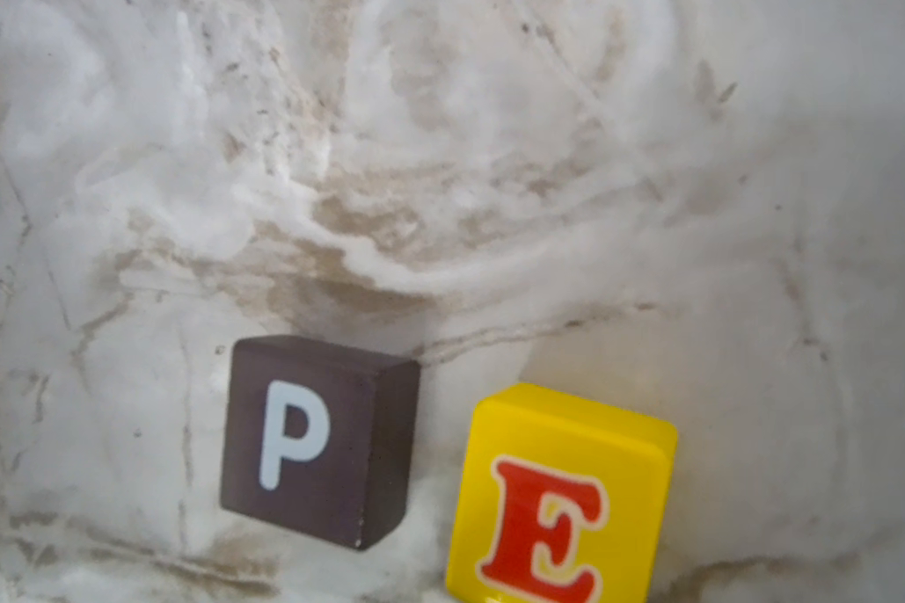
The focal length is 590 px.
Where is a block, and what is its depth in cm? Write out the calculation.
Location: (568, 461)
Edges: (459, 500), (657, 540)
Size in the image = sqrt((657 - 459)**2 + (540 - 500)**2) = 202 px
True size ~ 2.8 cm
Depth = focal length * true size / size in the image = 590 * 2.8 / 202 = 8.2 cm
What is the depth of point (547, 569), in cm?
8.3
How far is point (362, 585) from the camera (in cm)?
11.5
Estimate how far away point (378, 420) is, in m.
0.098
